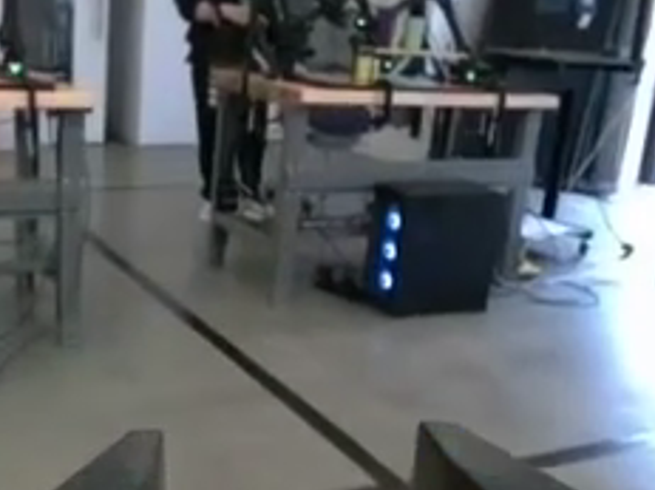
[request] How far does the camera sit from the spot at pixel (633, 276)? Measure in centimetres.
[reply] about 435.8 centimetres
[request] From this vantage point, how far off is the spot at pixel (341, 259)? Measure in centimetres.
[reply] about 374.5 centimetres
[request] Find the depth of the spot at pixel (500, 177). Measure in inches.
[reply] about 145.3 inches
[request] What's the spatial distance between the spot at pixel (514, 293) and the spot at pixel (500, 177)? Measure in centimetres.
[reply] about 52.4 centimetres
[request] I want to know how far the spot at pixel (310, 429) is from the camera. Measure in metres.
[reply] about 2.473 metres
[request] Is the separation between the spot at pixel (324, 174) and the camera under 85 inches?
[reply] no
